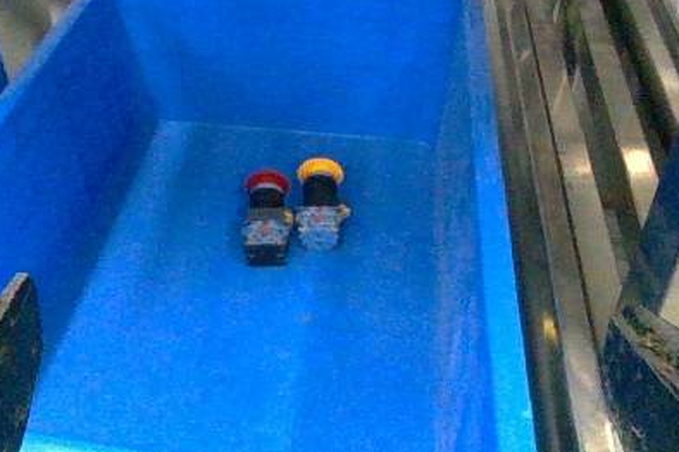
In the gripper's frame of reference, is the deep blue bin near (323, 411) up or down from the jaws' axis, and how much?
30.9 centimetres down
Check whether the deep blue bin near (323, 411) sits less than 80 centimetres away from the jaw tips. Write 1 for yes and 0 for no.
1
